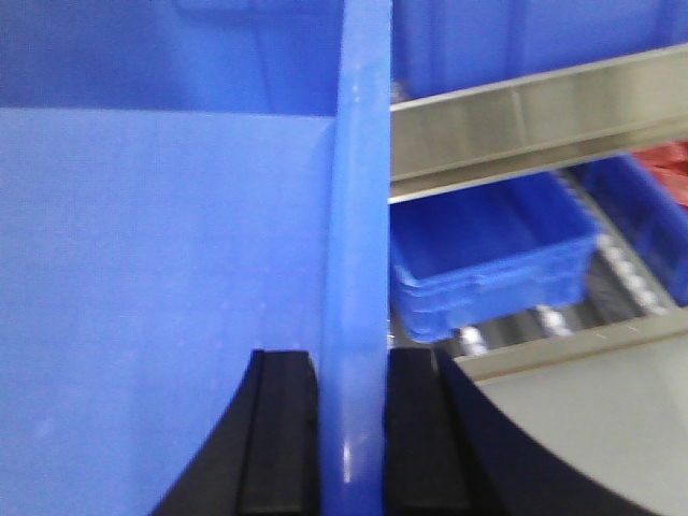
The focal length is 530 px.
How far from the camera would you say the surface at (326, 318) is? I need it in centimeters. 12 centimeters
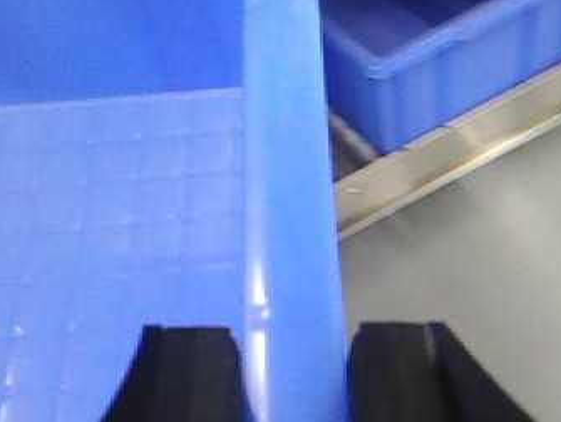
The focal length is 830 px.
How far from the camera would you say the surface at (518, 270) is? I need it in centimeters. 119 centimeters
